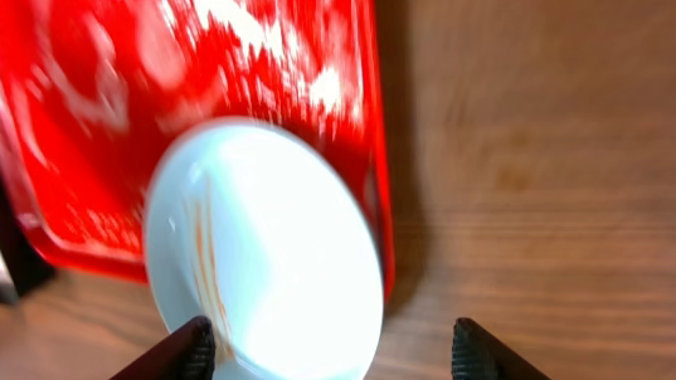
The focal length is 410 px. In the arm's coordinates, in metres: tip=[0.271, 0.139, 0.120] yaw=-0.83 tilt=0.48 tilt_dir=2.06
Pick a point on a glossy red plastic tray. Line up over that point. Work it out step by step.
Glossy red plastic tray: at (47, 150)
Spot straight below the gripper: (450, 184)
Gap right in the picture ~ -0.357 m
Gap up in the picture ~ -0.021 m (measured in the arm's xy plane; from this camera angle, the point appears above the landing spot)
Picture right, in the arm's axes = (cos(yaw), sin(yaw)) = (cos(-0.83), sin(-0.83)) = (0.675, -0.738)
Picture up, in the arm's axes = (-sin(yaw), cos(yaw)) = (0.738, 0.675)
Move = gap right * picture right + gap up * picture up = -0.357 * (0.675, -0.738) + (-0.021) * (0.738, 0.675) = (-0.256, 0.249) m
Target = tip + move = (0.271, 0.139) + (-0.256, 0.249) = (0.015, 0.388) m
Length of the move = sqrt((-0.256)**2 + 0.249**2) = 0.357 m
Lined up to begin with (within 0.02 m)? 0.357 >= 0.02, so no
